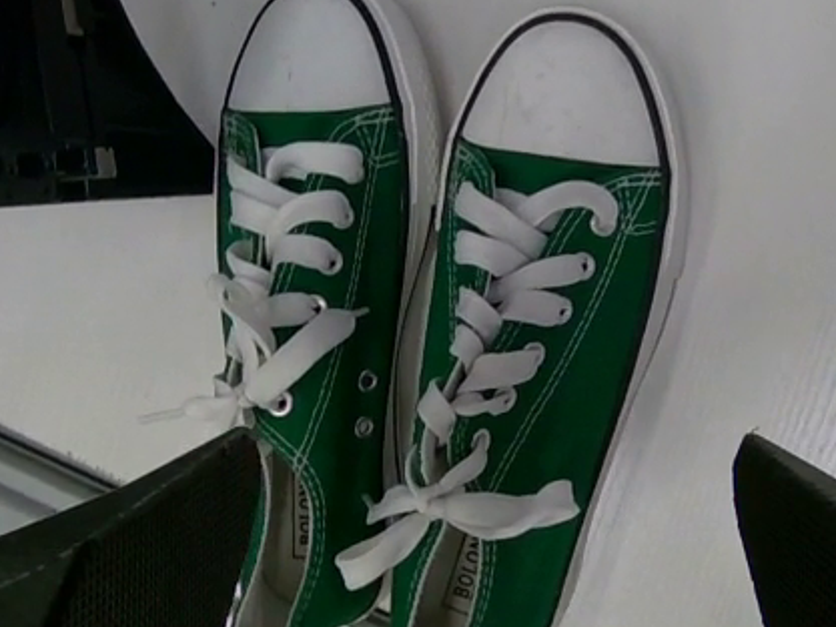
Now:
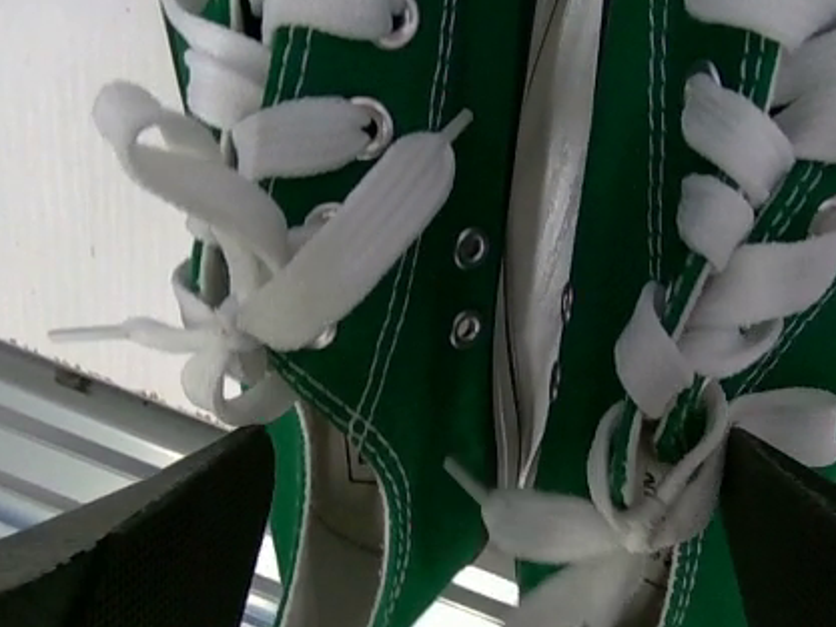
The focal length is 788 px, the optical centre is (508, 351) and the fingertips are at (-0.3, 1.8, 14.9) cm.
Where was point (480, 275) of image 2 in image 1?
[372, 396]
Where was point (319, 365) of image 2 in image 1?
[282, 427]
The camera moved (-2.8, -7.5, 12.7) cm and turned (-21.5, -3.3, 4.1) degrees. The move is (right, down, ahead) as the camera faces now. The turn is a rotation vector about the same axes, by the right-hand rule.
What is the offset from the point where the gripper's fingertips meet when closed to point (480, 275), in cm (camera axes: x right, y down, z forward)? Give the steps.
Same point in image 1: (372, 396)
Lens distortion: small
With the camera's turn undone = (372, 396) rotated by (21.5, 3.3, -4.1) degrees = (406, 101)
Parallax in y = 101 - 275 = -174 px
Pixels from centre = 101 - 351 = -250 px
Depth = (focal length * move down - pixels from centre * move ahead) / parallax = (788 * (-7.5) - (-250) * 12.7) / (-174) = (-5910 - (-3175)) / (-174) = -2735 / (-174) = 15.7 cm
Right of the camera = (x - centre x) * depth / focal length = (480 - 508) * 15.7 / 788 = -0.6 cm
Down from the camera = (y - centre y) * depth / focal length = (275 - 351) * 15.7 / 788 = -1.5 cm
From the fingertips = (right, down, depth) - fingertips = (-0.6, -1.5, 15.7) - (-0.3, 1.8, 14.9) = (-0.3, -3.3, 0.8) cm
If I closed now, would that point be between the fingertips? no
